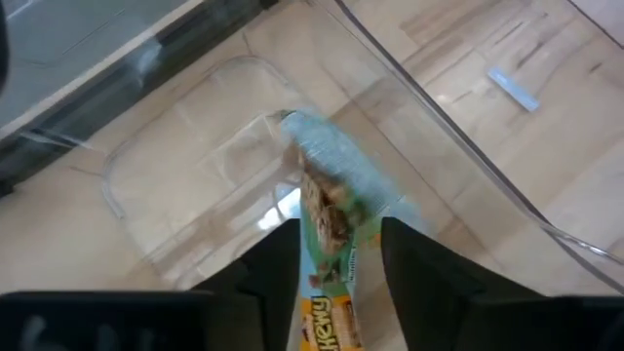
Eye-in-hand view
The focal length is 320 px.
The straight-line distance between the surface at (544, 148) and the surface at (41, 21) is 0.378 m.
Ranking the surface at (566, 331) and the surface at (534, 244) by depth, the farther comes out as the surface at (534, 244).
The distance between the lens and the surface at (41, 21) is 0.239 m.
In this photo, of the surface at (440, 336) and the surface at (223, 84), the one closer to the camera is the surface at (440, 336).
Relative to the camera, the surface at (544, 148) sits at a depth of 0.210 m.
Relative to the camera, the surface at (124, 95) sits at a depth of 0.216 m.
